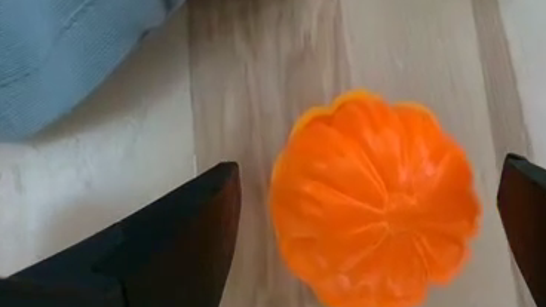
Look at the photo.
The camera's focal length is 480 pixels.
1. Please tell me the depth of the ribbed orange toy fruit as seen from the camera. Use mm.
~105 millimetres
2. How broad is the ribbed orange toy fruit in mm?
~48 millimetres
